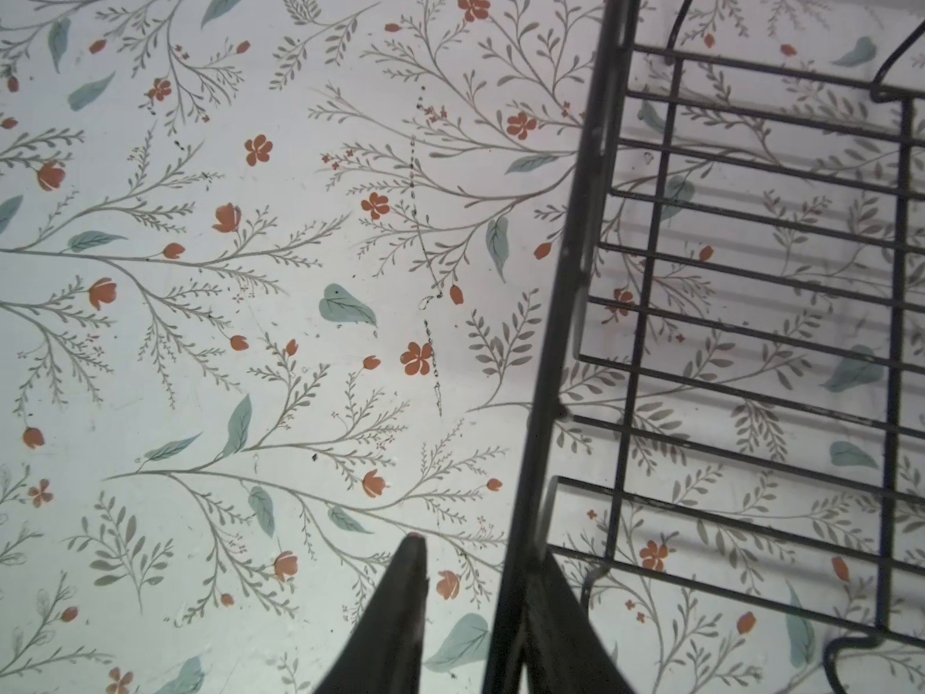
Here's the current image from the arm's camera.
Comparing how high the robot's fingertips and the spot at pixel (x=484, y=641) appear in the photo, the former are higher.
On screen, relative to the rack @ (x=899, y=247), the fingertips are lower.
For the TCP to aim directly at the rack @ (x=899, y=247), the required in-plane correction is 22 cm right and 4 cm up.
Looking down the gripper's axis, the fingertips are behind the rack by 13 cm.
